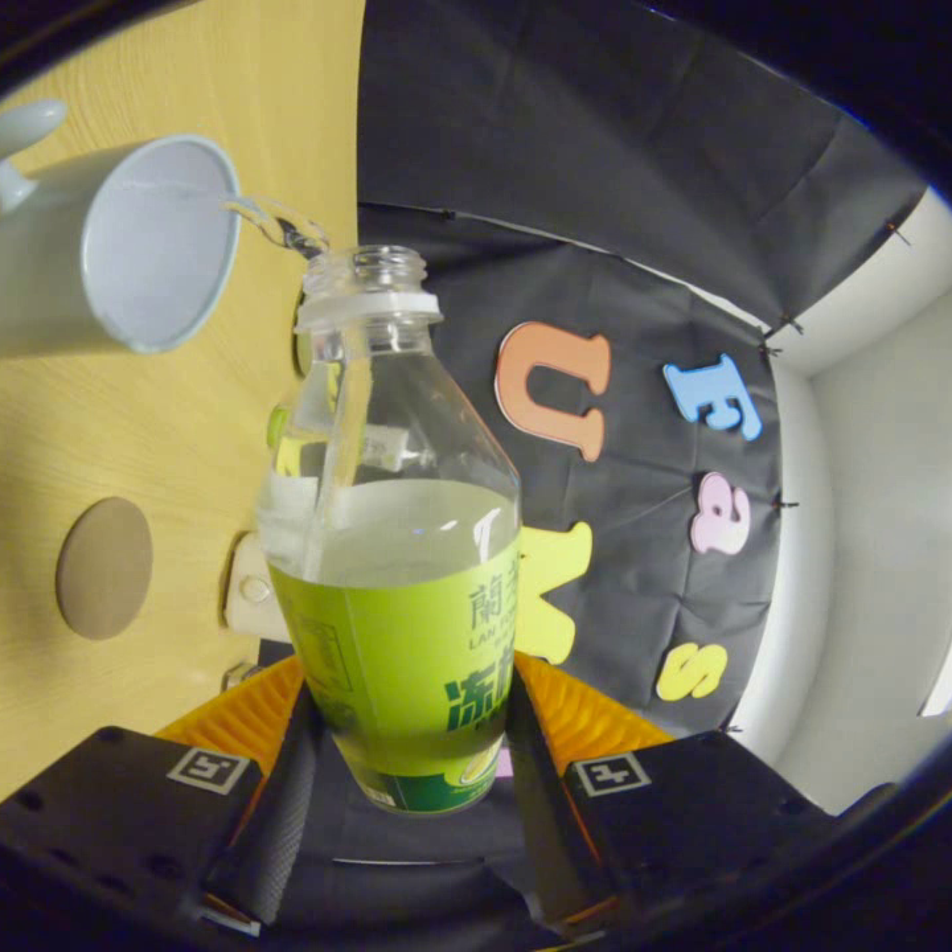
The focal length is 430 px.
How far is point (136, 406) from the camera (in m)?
0.23
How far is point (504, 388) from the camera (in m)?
0.84
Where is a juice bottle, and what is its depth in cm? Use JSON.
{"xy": [397, 557], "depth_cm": 8.2}
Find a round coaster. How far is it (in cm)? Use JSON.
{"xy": [105, 570], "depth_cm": 20.4}
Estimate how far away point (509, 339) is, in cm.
84.8
